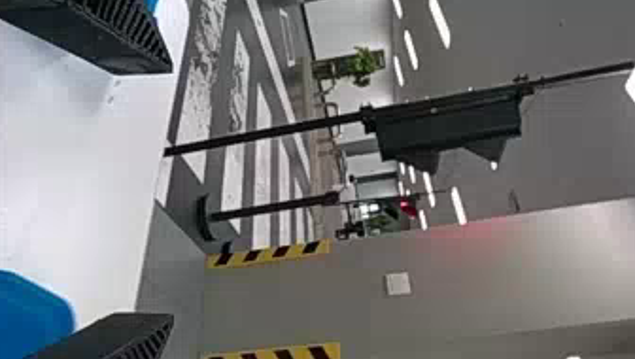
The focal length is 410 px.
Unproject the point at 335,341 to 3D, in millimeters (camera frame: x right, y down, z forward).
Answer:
(96, 862, 2155)

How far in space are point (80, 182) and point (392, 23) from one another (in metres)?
8.591

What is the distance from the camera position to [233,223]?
3237 millimetres

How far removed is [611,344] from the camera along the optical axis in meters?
2.289

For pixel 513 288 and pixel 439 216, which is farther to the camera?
pixel 439 216

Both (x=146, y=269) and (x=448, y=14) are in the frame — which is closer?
(x=146, y=269)

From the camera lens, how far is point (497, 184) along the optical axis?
488.7 cm

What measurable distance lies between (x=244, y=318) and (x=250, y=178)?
6.056 feet

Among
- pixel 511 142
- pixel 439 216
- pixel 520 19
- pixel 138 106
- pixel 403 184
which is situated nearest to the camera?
pixel 138 106

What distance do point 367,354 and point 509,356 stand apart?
921 millimetres

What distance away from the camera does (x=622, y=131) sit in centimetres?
254.9

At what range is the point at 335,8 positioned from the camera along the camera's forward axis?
8283 millimetres

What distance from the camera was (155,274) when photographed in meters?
1.986

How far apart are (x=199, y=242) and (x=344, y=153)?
6673mm

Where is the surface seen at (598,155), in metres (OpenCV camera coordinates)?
(1.966, -0.165, 2.828)

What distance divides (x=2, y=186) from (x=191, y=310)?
82.67 inches

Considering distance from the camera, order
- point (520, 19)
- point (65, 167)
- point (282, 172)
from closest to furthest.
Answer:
point (65, 167) → point (520, 19) → point (282, 172)

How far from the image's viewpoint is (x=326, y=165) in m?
8.756

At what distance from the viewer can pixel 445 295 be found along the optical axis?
2.186 m

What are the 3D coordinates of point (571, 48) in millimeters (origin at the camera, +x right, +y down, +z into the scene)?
(1885, -975, 3019)

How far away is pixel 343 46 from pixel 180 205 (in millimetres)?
6871

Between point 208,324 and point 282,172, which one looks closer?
point 208,324

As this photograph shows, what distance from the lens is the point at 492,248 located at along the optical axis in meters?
2.292
